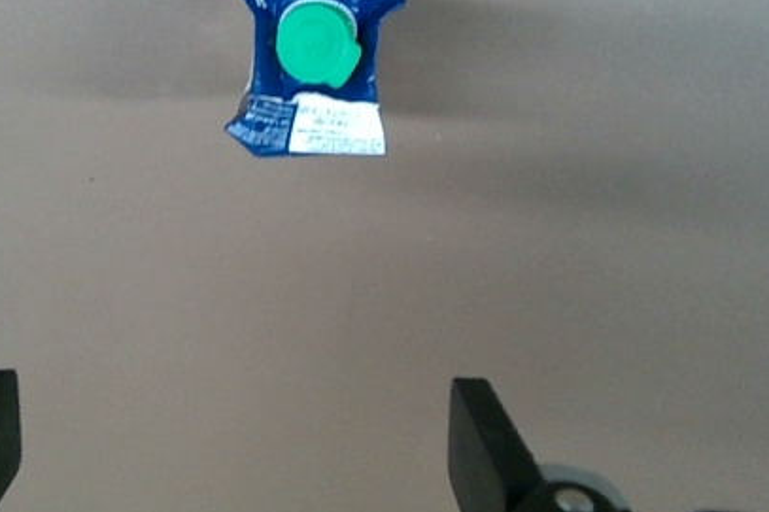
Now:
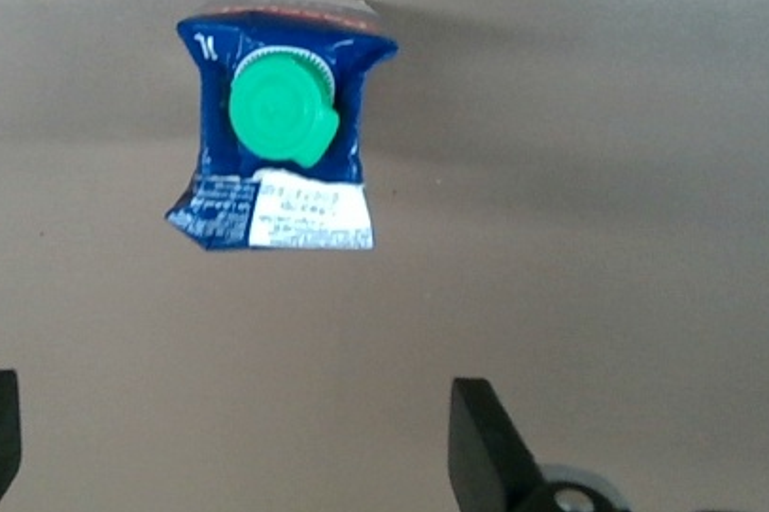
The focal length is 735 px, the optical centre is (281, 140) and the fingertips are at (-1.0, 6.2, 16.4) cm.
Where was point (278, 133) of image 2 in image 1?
[314, 62]
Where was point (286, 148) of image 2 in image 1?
[320, 73]
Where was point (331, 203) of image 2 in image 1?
[353, 118]
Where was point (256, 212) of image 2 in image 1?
[294, 126]
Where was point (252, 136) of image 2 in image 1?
[293, 65]
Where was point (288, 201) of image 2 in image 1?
[319, 117]
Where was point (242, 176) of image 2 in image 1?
[284, 99]
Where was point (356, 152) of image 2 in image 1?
[373, 79]
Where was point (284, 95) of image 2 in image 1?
[319, 33]
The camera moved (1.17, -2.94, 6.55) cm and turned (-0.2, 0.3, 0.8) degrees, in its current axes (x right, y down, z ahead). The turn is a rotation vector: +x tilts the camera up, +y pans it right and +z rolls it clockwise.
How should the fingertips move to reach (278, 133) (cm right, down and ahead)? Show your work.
In image 1: (314, 62)
Lens distortion: small
With the camera's turn undone = (314, 62) rotated by (0.2, -0.3, -0.8) degrees = (309, 59)
Disparity in y = 59 - 133 = -74 px
Pixels from centre = 59 - 140 = -81 px
Depth = (focal length · move down - pixels from centre · move ahead) / disparity = (735 · (-2.94) - (-81) · 6.55) / (-74) = (-2160.9 - (-530.55)) / (-74) = -1630.35 / (-74) = 22.0 cm
Right of the camera = (x - centre x) · depth / focal length = (278 - 281) · 22.0 / 735 = -0.1 cm
Down from the camera = (y - centre y) · depth / focal length = (133 - 140) · 22.0 / 735 = -0.2 cm
From the fingertips = (right, down, depth) - fingertips = (-0.1, -0.2, 22.0) - (-1.0, 6.2, 16.4) = (0.9, -6.4, 5.6) cm
If I closed now, would that point be between the fingertips? no
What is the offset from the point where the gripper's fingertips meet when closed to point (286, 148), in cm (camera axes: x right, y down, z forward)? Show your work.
In image 1: (320, 73)
Lens distortion: small
With the camera's turn undone = (320, 73) rotated by (0.2, -0.3, -0.8) degrees = (315, 70)
Disparity in y = 70 - 148 = -78 px
Pixels from centre = 70 - 140 = -70 px
Depth = (focal length · move down - pixels from centre · move ahead) / disparity = (735 · (-2.94) - (-70) · 6.55) / (-78) = (-2160.9 - (-458.5)) / (-78) = -1702.4 / (-78) = 21.8 cm
Right of the camera = (x - centre x) · depth / focal length = (286 - 281) · 21.8 / 735 = 0.1 cm
Down from the camera = (y - centre y) · depth / focal length = (148 - 140) · 21.8 / 735 = 0.2 cm
From the fingertips = (right, down, depth) - fingertips = (0.1, 0.2, 21.8) - (-1.0, 6.2, 16.4) = (1.1, -6.0, 5.4) cm
If I closed now, would that point be between the fingertips? no
